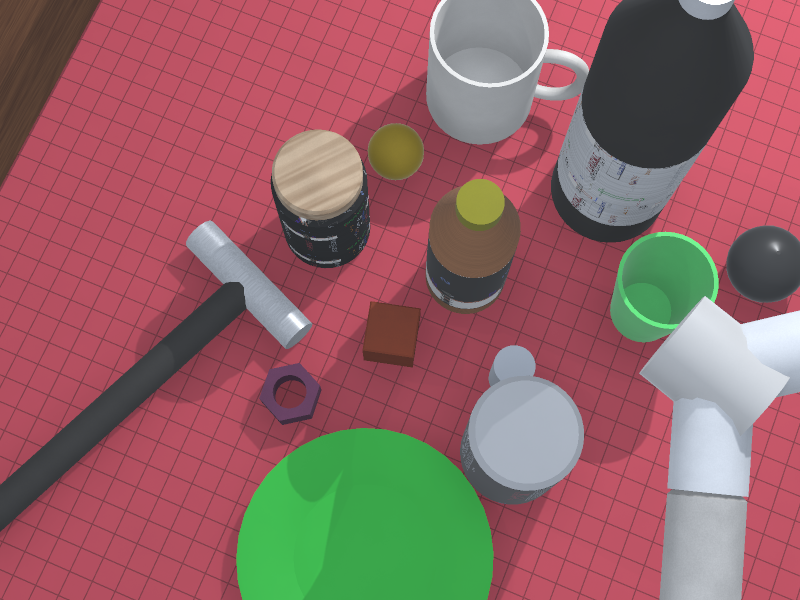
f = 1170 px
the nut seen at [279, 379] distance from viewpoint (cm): 84.5
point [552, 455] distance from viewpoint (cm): 74.0
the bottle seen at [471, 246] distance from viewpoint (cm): 74.9
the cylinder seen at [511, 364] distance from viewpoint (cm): 81.9
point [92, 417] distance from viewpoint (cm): 83.0
